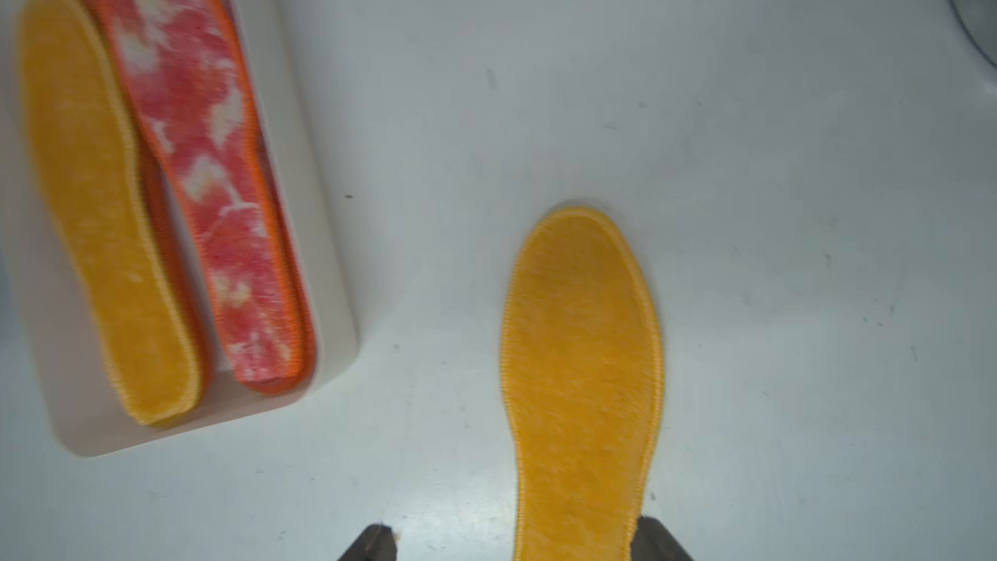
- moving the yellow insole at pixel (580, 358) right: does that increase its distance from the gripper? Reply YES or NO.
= YES
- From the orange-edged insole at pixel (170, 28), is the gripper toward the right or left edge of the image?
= right
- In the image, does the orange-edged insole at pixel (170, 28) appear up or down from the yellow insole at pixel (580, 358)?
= up
